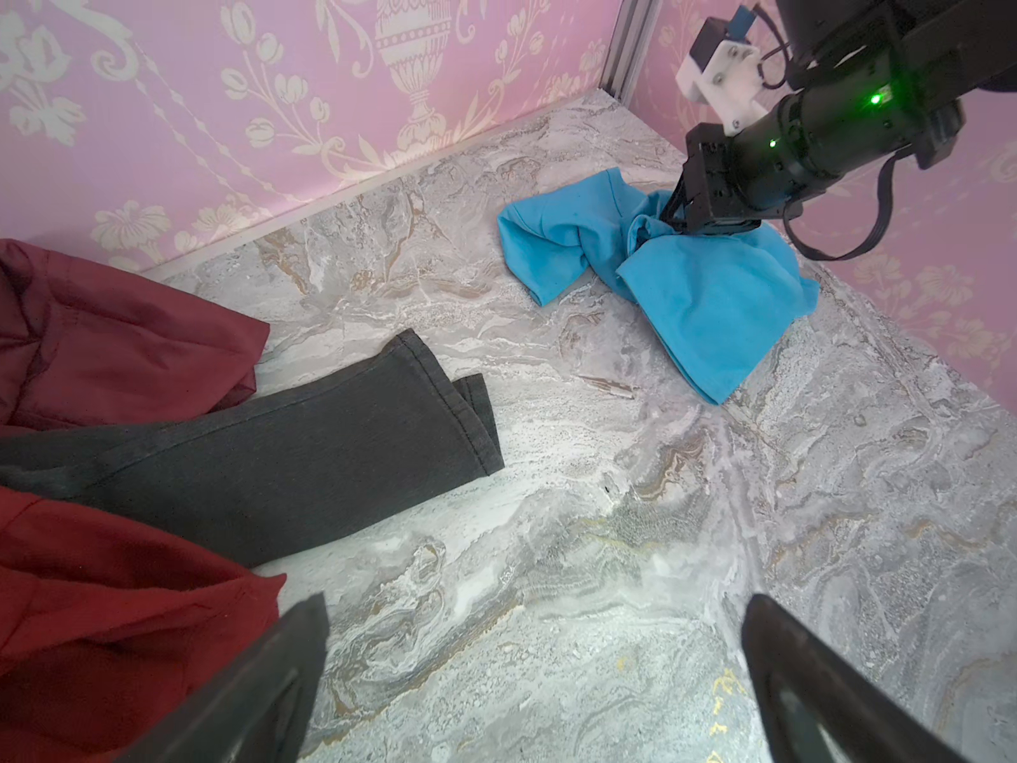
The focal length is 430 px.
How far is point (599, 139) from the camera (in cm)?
54.0
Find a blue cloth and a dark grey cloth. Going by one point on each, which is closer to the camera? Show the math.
Blue cloth: pixel (719, 292), depth ≈ 38.8 cm
Dark grey cloth: pixel (274, 475), depth ≈ 28.1 cm
Comparison: 28.1 < 38.8
Closer to the camera: dark grey cloth
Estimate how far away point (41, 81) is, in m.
0.262
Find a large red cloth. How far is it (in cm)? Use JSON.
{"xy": [67, 343], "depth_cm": 28.1}
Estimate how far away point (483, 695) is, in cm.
26.1
